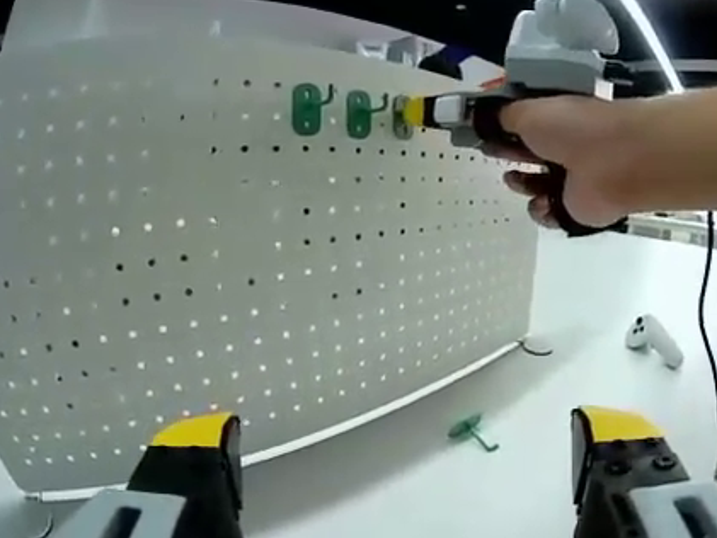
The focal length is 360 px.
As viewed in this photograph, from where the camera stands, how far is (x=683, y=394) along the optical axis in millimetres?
311

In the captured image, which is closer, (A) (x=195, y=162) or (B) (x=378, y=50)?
(A) (x=195, y=162)

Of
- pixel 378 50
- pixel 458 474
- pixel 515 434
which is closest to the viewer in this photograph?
pixel 458 474

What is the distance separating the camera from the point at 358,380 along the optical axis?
362mm

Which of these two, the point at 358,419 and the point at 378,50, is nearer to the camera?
the point at 358,419

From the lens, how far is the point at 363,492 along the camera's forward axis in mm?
275

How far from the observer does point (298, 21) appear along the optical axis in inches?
95.63

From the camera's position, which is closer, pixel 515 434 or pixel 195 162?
pixel 195 162

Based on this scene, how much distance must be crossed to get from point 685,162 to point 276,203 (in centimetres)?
27.4

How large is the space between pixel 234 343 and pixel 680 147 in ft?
1.073

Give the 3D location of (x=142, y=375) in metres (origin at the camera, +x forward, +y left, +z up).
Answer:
(0.242, 0.175, -0.086)

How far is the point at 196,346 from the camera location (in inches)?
10.41

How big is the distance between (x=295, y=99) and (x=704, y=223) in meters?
3.751

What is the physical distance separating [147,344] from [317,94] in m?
0.242

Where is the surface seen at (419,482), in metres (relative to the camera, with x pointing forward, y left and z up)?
(0.283, -0.049, -0.195)

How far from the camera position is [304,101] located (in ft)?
0.882

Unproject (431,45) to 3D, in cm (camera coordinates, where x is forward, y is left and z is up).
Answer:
(310.3, -68.7, 227.4)

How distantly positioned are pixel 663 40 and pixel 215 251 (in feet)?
16.221

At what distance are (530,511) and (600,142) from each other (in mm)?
285

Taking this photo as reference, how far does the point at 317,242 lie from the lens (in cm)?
30.5

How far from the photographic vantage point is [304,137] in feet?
0.907

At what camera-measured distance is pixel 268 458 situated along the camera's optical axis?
0.317 meters

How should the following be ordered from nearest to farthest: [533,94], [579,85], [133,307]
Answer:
[579,85] → [533,94] → [133,307]
